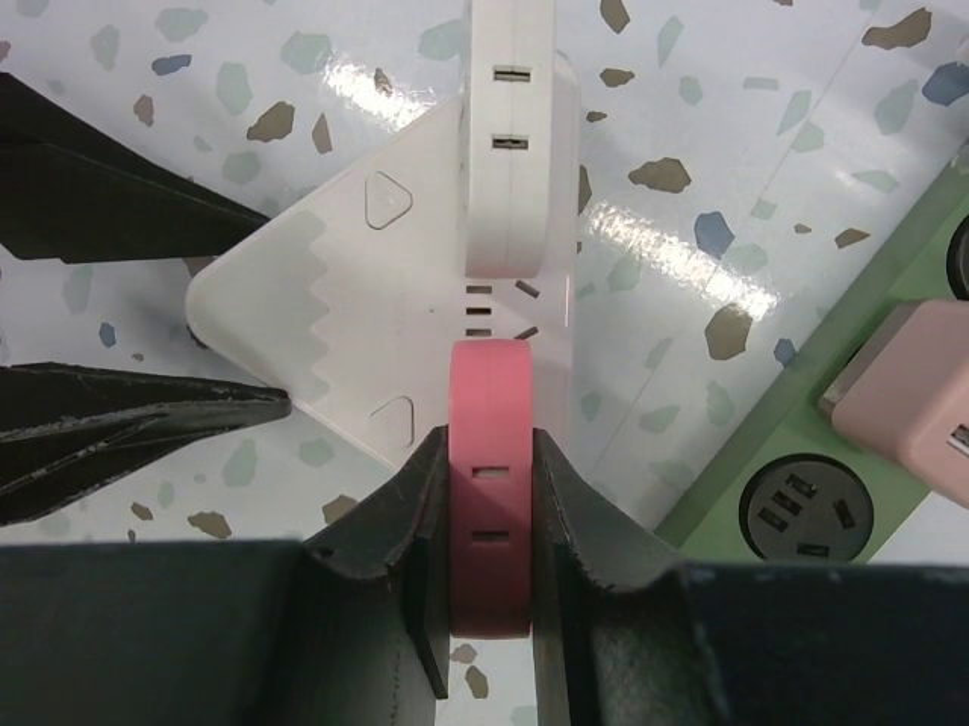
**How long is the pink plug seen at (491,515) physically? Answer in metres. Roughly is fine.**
0.06 m or so.

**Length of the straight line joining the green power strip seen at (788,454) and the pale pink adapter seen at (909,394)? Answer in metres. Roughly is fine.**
~0.05 m

